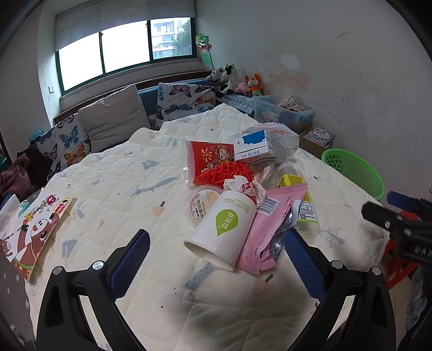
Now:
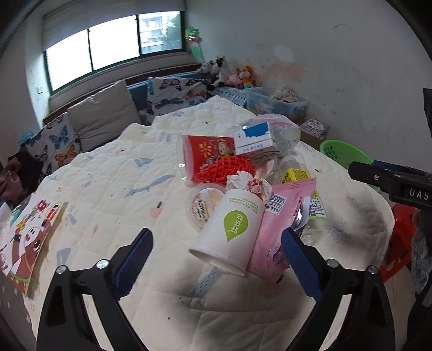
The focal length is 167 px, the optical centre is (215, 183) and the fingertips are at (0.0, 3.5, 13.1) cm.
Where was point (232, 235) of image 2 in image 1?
[221, 230]
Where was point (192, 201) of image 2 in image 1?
[191, 200]
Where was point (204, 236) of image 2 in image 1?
[198, 230]
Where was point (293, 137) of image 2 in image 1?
[292, 144]
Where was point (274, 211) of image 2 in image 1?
[266, 213]
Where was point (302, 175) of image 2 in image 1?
[296, 181]
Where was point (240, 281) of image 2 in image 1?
[231, 277]
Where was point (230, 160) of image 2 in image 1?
[228, 165]
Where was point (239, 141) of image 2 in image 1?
[238, 147]
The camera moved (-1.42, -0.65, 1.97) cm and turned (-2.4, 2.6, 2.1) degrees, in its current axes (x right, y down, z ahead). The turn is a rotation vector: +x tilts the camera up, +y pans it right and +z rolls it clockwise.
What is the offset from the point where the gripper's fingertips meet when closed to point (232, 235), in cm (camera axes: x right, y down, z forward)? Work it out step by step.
In image 1: (221, 230)
Lens distortion: small
Corrected for the turn = (221, 230) rotated by (2.4, -2.6, -2.1) degrees = (215, 222)
Parallax in x = 215 - 232 = -17 px
Pixels from centre = 215 - 215 = 0 px
Depth = (focal length · move right - pixels from centre · move ahead) / parallax = (167 · (-1.42) - 0 · 1.97) / (-17) = (-237.14 - 0) / (-17) = -237.14 / (-17) = 13.9 cm
Right of the camera = (x - centre x) · depth / focal length = (232 - 215) · 13.9 / 167 = 1.4 cm
Down from the camera = (y - centre y) · depth / focal length = (235 - 183) · 13.9 / 167 = 4.3 cm
Offset = (right, down, depth) - fingertips = (1.4, 4.3, 13.9) - (0.0, 3.5, 13.1) = (1.4, 0.8, 0.8) cm
If I closed now, would that point be between the fingertips? maybe
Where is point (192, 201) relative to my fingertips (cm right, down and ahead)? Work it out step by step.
In image 1: (191, 200)
Lens distortion: small
Corrected for the turn = (191, 200) rotated by (2.4, -2.6, -2.1) degrees = (184, 194)
Parallax in x = 184 - 192 = -8 px, too small to triangulate
Estimated depth ≈ 20.9 cm
Right of the camera = (x - centre x) · depth / focal length = (192 - 215) · 20.9 / 167 = -2.9 cm
Down from the camera = (y - centre y) · depth / focal length = (201 - 183) · 20.9 / 167 = 2.3 cm
Offset = (right, down, depth) - fingertips = (-2.9, 2.3, 20.9) - (0.0, 3.5, 13.1) = (-2.9, -1.2, 7.8) cm
If I closed now, would that point be between the fingertips? no
